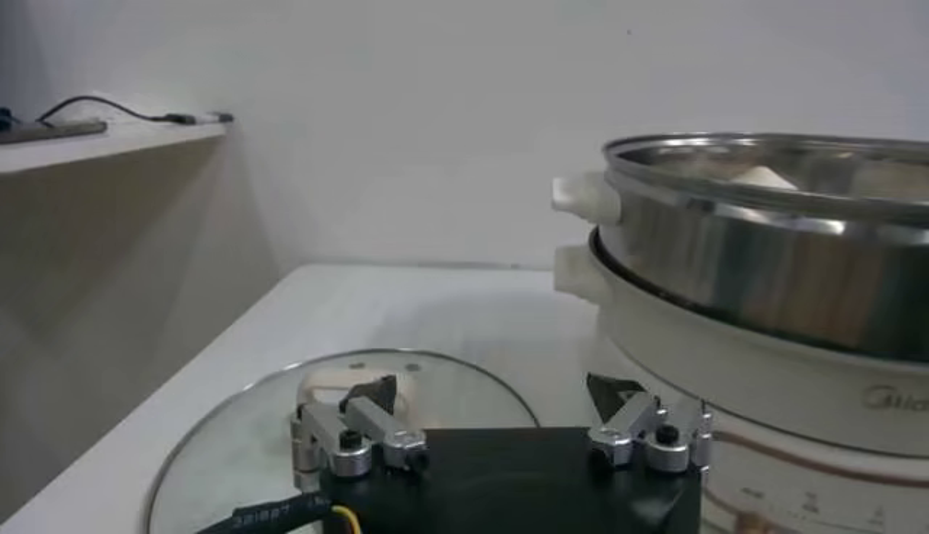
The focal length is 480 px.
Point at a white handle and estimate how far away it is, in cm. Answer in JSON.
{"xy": [585, 198], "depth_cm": 31.5}
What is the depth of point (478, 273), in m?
0.698
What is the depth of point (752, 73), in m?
0.594
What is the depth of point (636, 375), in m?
0.319
